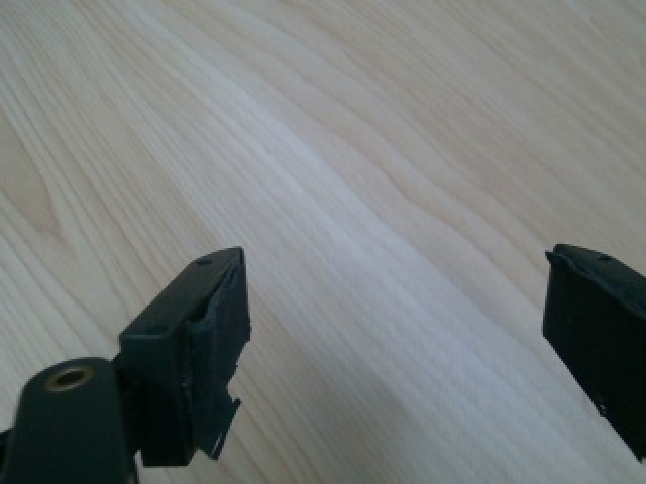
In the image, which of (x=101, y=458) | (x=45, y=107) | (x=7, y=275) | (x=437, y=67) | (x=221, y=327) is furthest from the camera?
(x=437, y=67)

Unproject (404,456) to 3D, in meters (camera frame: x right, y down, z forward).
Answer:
(0.025, 0.065, 0.132)

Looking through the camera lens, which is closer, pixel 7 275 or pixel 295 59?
pixel 7 275

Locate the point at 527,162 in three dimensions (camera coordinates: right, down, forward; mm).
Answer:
(93, -36, 190)

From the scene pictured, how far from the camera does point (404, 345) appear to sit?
14.6cm

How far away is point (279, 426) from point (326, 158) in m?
0.100

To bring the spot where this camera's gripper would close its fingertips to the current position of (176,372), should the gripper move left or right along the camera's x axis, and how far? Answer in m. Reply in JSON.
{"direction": "left", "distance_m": 0.040}

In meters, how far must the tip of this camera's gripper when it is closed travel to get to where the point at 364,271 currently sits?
0.045

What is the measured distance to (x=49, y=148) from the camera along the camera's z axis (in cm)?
16.1

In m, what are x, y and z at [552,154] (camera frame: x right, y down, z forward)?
(0.107, -0.041, 0.195)

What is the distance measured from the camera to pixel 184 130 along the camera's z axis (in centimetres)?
17.2

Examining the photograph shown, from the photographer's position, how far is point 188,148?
6.62 inches

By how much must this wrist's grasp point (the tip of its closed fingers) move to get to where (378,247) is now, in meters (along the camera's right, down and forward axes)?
(0.002, -0.005, 0.050)

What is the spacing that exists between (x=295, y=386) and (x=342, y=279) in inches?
1.54

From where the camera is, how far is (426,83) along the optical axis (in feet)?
0.667

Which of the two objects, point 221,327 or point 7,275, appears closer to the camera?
point 221,327

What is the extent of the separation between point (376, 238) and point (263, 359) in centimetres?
5.9

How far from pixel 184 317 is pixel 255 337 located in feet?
0.240

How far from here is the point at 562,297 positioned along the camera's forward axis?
8.5 cm

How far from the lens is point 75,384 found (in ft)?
0.212

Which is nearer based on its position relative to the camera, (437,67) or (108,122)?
(108,122)

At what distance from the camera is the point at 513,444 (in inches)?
5.39

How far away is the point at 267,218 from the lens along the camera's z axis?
16.0 cm

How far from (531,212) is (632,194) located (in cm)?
5.8

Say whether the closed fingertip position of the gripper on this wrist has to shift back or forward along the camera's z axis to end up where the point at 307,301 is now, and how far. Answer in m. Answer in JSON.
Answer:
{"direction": "forward", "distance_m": 0.037}

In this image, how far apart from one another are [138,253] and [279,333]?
53 millimetres

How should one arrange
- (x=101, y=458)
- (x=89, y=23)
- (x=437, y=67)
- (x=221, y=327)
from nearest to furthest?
(x=101, y=458) < (x=221, y=327) < (x=89, y=23) < (x=437, y=67)
